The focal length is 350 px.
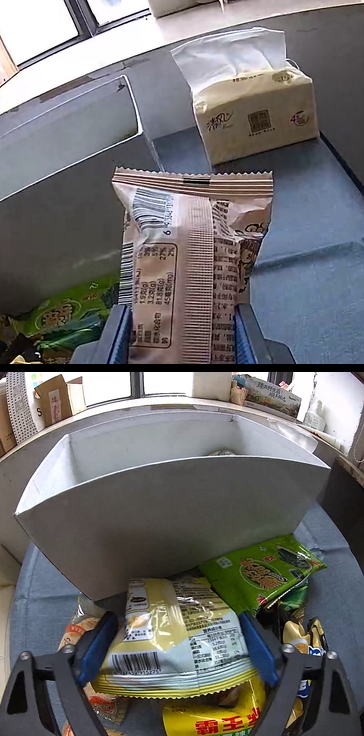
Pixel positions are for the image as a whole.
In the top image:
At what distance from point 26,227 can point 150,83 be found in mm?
298

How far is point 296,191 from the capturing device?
12.85 inches

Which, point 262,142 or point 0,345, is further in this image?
point 262,142

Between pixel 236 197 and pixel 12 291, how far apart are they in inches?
9.91

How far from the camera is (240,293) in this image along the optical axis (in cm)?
11.4

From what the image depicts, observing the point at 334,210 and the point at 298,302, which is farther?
the point at 334,210

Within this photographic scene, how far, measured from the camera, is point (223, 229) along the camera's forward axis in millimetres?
128

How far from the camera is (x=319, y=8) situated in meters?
0.424

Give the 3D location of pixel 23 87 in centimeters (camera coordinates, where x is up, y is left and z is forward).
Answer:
(20.2, 32.1, 64.3)

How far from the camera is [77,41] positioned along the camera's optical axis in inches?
37.68

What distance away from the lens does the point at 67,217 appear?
263mm

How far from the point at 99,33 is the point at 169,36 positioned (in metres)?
0.545

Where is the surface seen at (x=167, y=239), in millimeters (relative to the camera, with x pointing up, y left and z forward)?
(-21, 5, 124)

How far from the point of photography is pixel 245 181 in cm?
14.8

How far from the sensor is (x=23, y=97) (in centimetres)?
53.1

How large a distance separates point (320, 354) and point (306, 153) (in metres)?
0.234

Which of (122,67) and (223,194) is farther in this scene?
(122,67)
